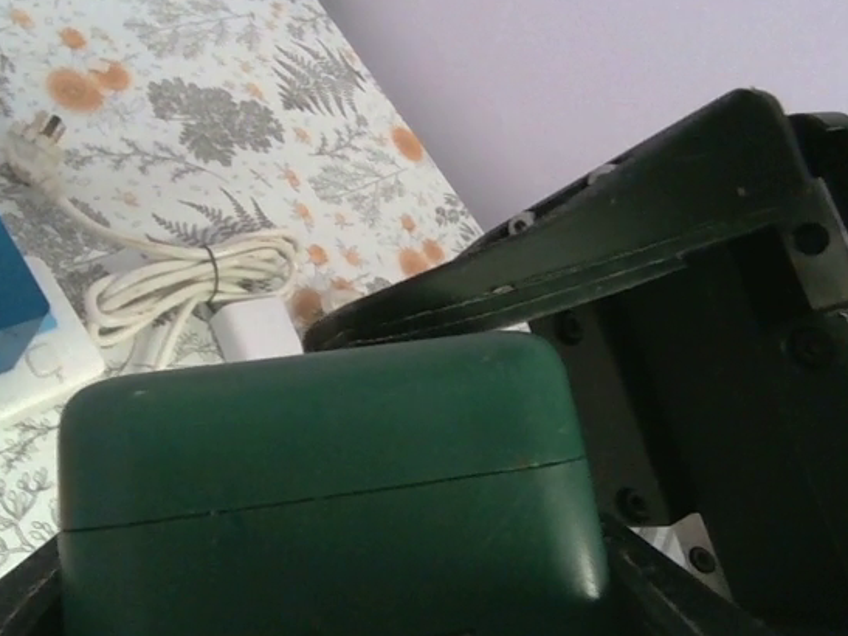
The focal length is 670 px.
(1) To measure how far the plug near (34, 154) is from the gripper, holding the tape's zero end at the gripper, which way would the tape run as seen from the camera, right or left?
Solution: left
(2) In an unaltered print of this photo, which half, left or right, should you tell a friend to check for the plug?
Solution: left
